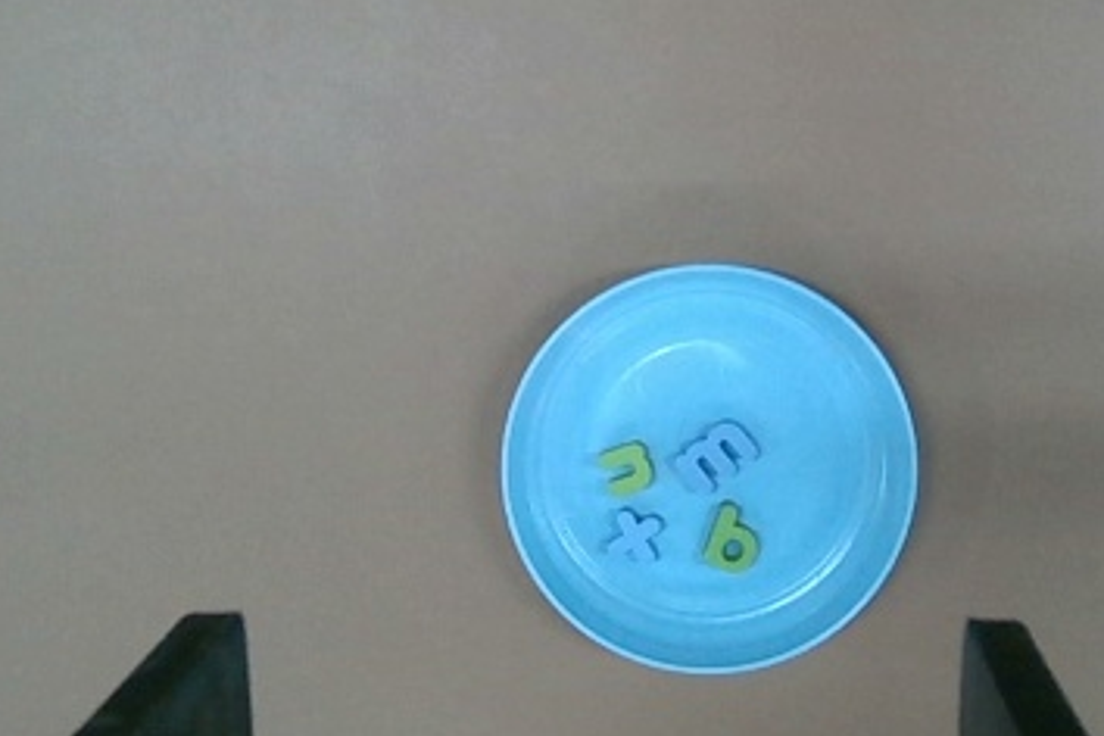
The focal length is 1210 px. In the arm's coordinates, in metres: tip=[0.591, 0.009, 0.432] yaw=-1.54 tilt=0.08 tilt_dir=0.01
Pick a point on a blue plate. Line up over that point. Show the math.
Blue plate: pixel (709, 435)
Where the gripper would land: (660, 350)
Error right in the image ≈ 0.024 m
Error up in the image ≈ -0.043 m
Image right, in the arm's axes = (cos(yaw), sin(yaw)) = (cos(-1.54), sin(-1.54)) = (0.031, -1.000)
Image up, in the arm's axes = (-sin(yaw), cos(yaw)) = (1.000, 0.031)
Move = error right × image right + error up × image up = 0.024 × (0.031, -1.000) + (-0.043) × (1.000, 0.031) = (-0.042, -0.025) m
Target = tip + move = (0.591, 0.009) + (-0.042, -0.025) = (0.549, -0.016) m
Distance to move = √((-0.042)² + (-0.025)²) = 0.049 m
Lined up to begin with (within 0.02 m)? 0.049 ≥ 0.02, so no
